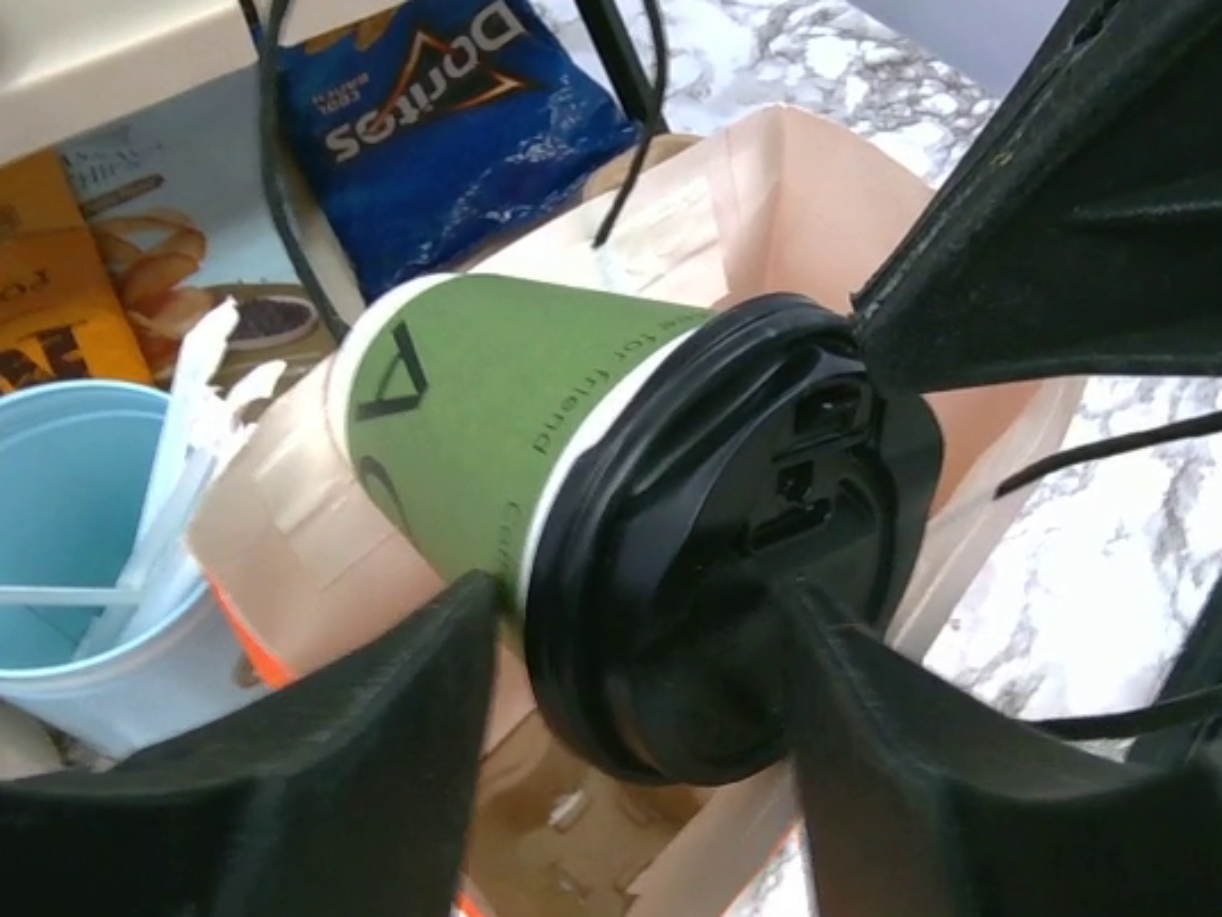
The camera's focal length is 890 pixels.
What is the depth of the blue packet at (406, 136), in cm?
51.1
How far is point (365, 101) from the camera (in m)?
0.525
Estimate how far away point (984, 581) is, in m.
0.498
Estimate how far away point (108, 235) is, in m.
0.443
